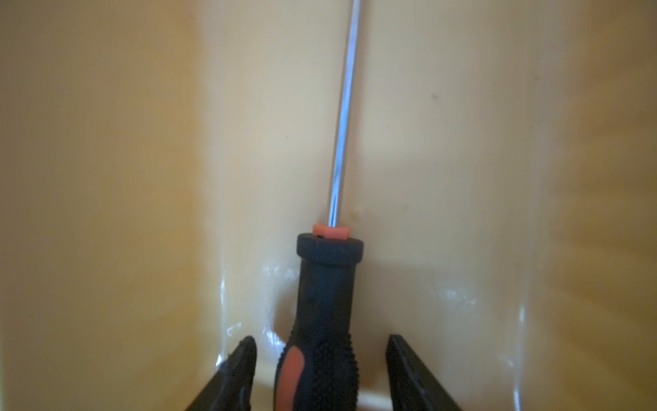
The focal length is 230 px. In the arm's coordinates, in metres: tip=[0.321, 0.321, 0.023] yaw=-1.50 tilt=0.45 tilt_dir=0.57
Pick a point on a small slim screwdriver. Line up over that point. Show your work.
Small slim screwdriver: at (316, 383)
Going straight down, the gripper lands at: (320, 343)
Gap right in the image: about 0.001 m
Gap up in the image: about -0.007 m
Image right, in the arm's axes = (cos(yaw), sin(yaw)) = (cos(-1.50), sin(-1.50)) = (0.071, -0.997)
Image up, in the arm's axes = (-sin(yaw), cos(yaw)) = (0.997, 0.071)
Move = gap right * image right + gap up * image up = 0.001 * (0.071, -0.997) + (-0.007) * (0.997, 0.071) = (-0.007, -0.001) m
Goal = tip + move = (0.321, 0.321) + (-0.007, -0.001) = (0.314, 0.320) m
Length of the move = sqrt((-0.007)^2 + (-0.001)^2) = 0.007 m
Lined up to begin with (within 0.02 m)? 0.007 < 0.02, so yes
